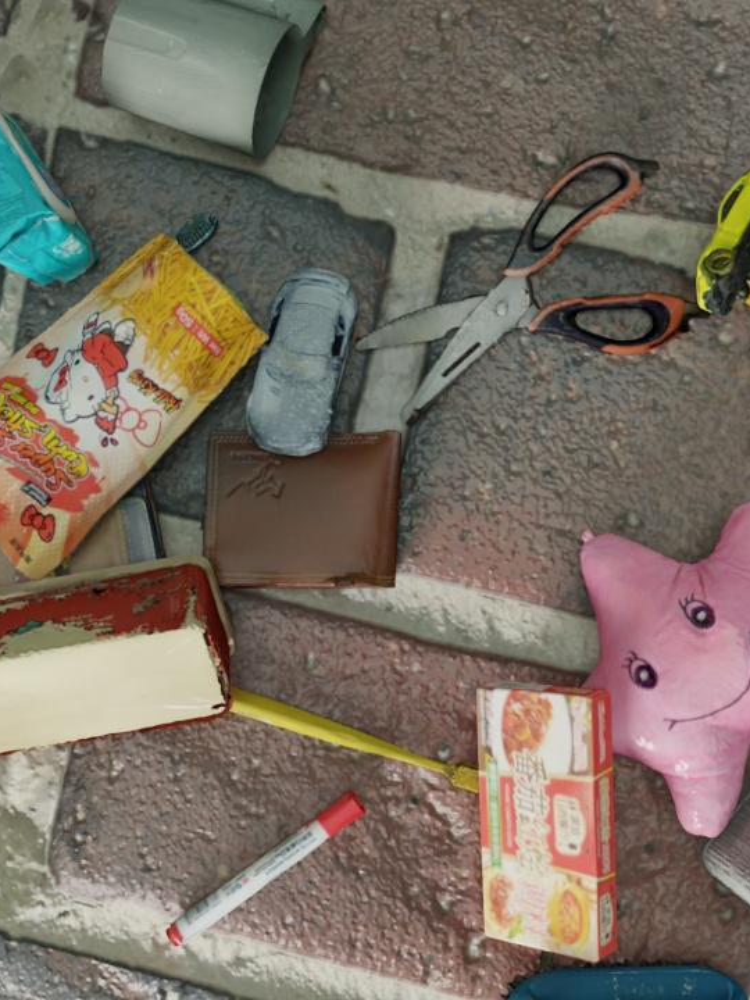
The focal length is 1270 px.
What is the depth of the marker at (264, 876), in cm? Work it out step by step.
Opposite edges: (170, 940), (358, 801)
Actual size across the view ≈ 14.5 cm
Size in pixels = √((358 - 170)² + (940 - 801)²) = 234 px
Depth = focal length × actual size / size in pixels = 1270 × 14.5 / 234 = 78.7 cm
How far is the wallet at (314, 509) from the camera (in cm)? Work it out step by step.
Opposite edges: (204, 509), (398, 509)
Actual size across the view ≈ 12.1 cm
Size in pixels = 398 - 204 = 194 px
Depth = focal length × actual size / size in pixels = 1270 × 12.1 / 194 = 79.2 cm
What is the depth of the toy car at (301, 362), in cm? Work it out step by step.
Opposite edges: (325, 270), (278, 455)
Actual size across the view ≈ 11.8 cm
Size in pixels = √((325 - 278)² + (455 - 270)²) = 191 px
Depth = focal length × actual size / size in pixels = 1270 × 11.8 / 191 = 78.5 cm
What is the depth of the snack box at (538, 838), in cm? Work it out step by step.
Opposite edges: (543, 685), (549, 951)
Actual size across the view ≈ 15.5 cm
Size in pixels = √((549 - 543)² + (951 - 685)²) = 266 px
Depth = focal length × actual size / size in pixels = 1270 × 15.5 / 266 = 74.0 cm
